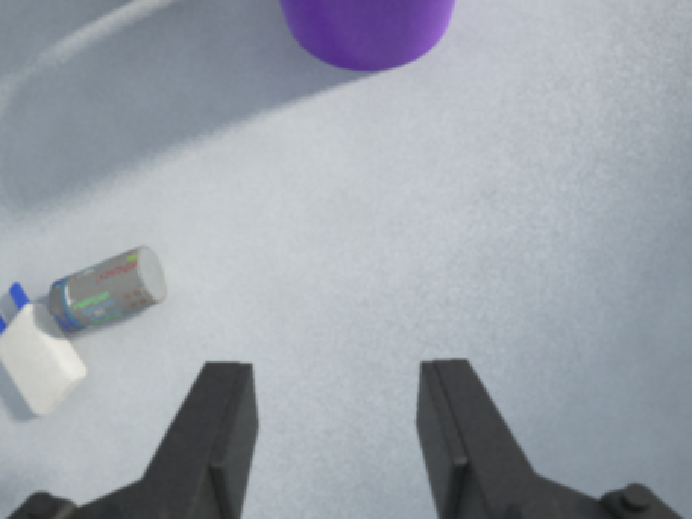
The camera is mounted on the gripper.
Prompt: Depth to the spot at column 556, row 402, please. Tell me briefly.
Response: It's roughly 196 mm from the lens.

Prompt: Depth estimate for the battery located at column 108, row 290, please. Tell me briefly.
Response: Its depth is about 184 mm.

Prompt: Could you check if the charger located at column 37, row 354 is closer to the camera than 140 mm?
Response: no

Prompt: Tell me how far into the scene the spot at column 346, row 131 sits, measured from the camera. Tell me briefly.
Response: Roughly 208 mm from the viewpoint.

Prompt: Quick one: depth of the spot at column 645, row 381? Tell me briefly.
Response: Close to 193 mm.

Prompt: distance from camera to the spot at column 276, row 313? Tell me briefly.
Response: Depth: 205 mm.

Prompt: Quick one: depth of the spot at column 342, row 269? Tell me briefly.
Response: It's 204 mm away.

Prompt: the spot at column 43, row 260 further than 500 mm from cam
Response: no

